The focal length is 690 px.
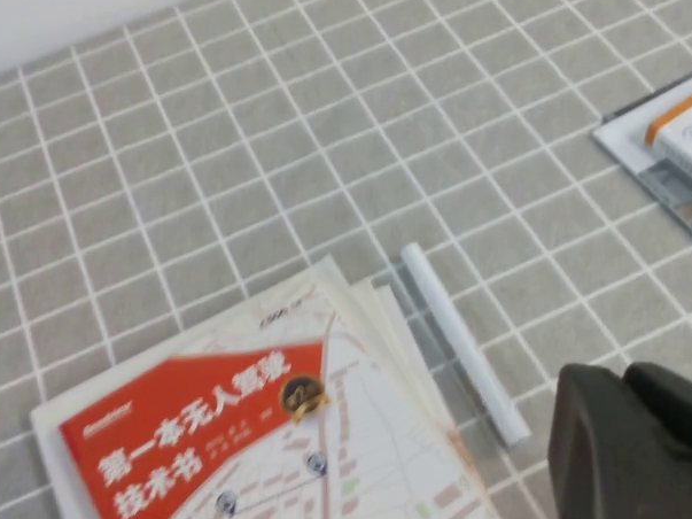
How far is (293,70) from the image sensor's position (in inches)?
22.36

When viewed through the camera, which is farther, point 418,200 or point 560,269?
point 418,200

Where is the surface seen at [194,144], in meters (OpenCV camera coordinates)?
(-0.117, -0.089, 0.541)

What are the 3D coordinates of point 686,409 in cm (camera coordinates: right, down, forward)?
(4.6, 2.0, 9.5)

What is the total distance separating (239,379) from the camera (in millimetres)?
399

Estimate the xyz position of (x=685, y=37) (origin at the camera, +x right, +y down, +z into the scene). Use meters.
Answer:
(0.257, -0.168, 0.535)

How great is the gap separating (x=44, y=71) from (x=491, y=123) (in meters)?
0.378

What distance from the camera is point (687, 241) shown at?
450mm

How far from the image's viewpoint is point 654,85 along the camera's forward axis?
20.30 inches

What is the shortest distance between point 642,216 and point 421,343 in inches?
6.72

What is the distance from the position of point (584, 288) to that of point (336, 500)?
20.6 cm

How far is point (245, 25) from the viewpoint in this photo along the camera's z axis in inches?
23.61

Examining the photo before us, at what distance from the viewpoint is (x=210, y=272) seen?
48.1 centimetres

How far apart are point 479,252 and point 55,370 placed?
0.950ft

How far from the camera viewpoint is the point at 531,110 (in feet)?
1.701

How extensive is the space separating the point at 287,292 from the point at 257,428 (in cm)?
8.6

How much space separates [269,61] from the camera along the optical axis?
57.5cm

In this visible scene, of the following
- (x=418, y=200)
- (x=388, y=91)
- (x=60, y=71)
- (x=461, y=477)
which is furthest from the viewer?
(x=60, y=71)

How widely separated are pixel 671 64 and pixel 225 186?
343mm

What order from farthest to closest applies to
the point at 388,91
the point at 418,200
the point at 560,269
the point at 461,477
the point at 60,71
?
the point at 60,71 > the point at 388,91 > the point at 418,200 > the point at 560,269 > the point at 461,477

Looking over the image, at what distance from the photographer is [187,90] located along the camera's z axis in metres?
0.570

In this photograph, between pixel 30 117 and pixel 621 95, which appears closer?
pixel 621 95

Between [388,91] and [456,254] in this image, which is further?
[388,91]
